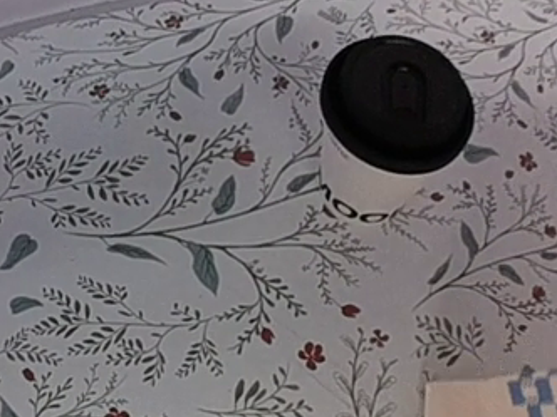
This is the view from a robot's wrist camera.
Not the pixel distance, the real one: how far is pixel x=480, y=270 from pixel x=450, y=391?
Answer: 91 millimeters
Find the real distance, not the image one, between pixel x=188, y=407 and pixel x=242, y=14.
Answer: 324 millimeters
Find the depth of pixel x=477, y=292.
Answer: 384 millimeters
Which would the camera see as farther away: pixel x=197, y=94 or pixel x=450, y=391?
Answer: pixel x=197, y=94
